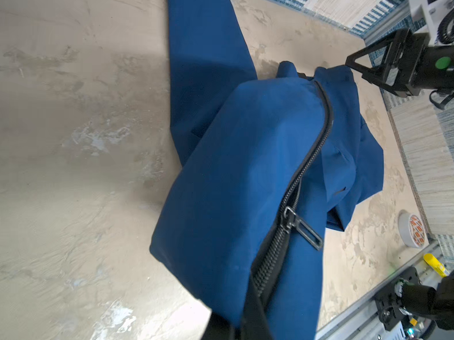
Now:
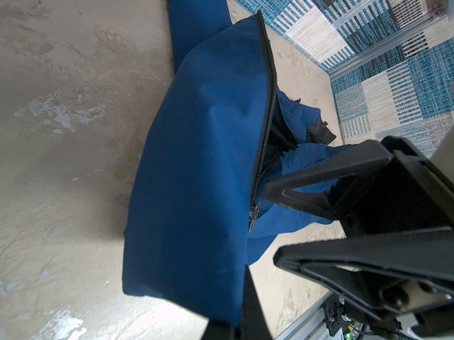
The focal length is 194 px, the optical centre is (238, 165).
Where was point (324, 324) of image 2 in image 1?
[377, 317]
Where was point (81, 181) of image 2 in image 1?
[118, 193]
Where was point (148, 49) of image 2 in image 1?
[161, 63]
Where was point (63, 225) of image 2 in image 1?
[108, 232]
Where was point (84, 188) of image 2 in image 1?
[121, 199]
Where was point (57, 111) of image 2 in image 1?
[93, 137]
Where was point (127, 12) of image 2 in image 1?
[139, 34]
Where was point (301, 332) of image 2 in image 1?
[349, 325]
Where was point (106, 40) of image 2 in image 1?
[124, 65]
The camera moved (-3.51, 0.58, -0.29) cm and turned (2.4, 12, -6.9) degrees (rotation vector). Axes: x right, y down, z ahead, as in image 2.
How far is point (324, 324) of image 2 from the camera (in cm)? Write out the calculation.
Same point in image 1: (377, 317)
Lens distortion: small, but non-square pixels can throw off triangulation
Depth: about 47.3 cm
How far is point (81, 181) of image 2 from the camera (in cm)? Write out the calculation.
Same point in image 1: (118, 193)
Lens distortion: small
Without the rotation = (118, 193) rotated by (-2.4, -12, 6.9) degrees = (48, 187)
Parallax in x = 48 - 81 = -33 px
Pixels from centre = 48 - 238 = -190 px
Depth = (focal length * move right - pixels from centre * move ahead) / parallax = (194 * (-3.51) - (-190) * (-0.29)) / (-33) = (-680.94 - 55.1) / (-33) = -736.04 / (-33) = 22.3 cm
